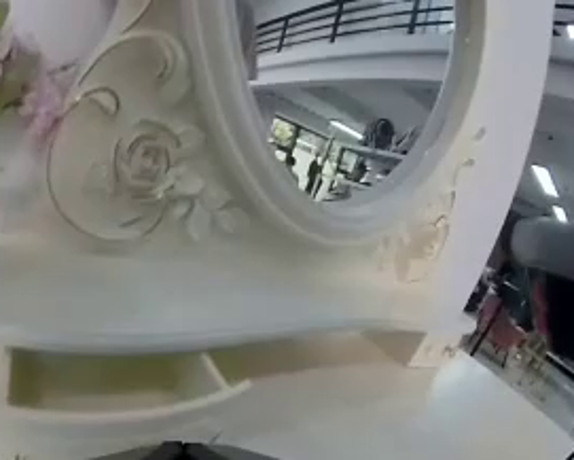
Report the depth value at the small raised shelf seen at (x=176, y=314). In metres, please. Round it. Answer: 0.22 m.
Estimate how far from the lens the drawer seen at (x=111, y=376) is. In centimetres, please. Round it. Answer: 22 cm.
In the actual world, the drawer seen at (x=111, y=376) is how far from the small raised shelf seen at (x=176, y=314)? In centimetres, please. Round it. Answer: 9 cm.
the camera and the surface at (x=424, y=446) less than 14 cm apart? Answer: No.
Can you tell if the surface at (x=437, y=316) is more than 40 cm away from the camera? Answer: Yes.
